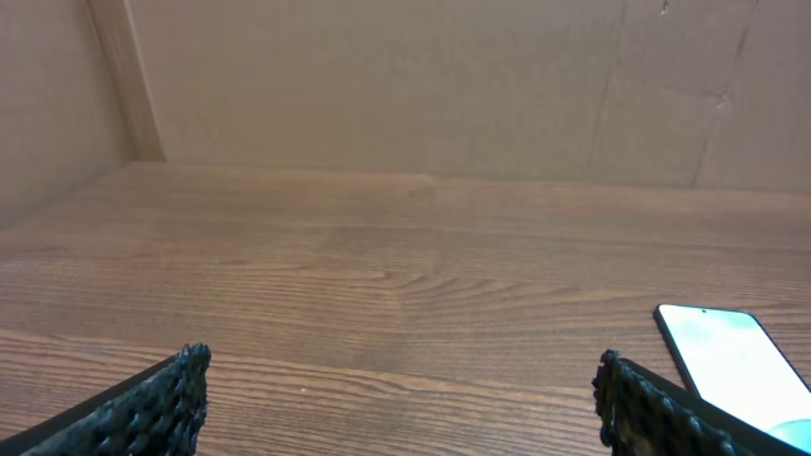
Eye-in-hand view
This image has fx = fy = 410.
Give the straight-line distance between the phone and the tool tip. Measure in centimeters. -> about 31.0 centimeters
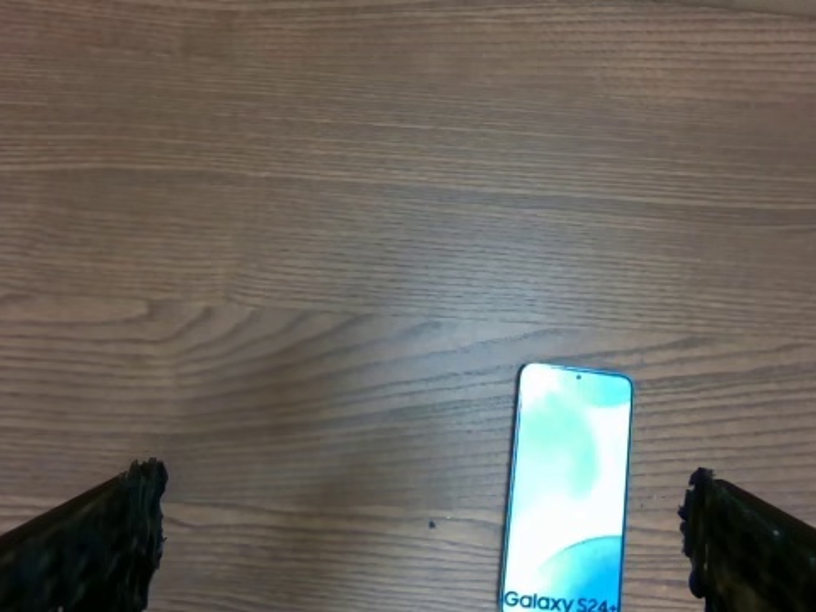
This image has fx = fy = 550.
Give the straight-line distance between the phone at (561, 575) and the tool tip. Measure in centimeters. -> about 28.7 centimeters
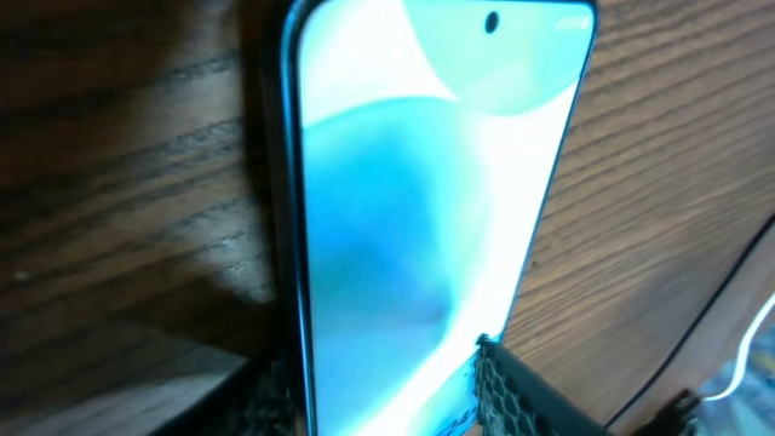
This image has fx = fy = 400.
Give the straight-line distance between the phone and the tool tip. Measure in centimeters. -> about 6.4 centimeters
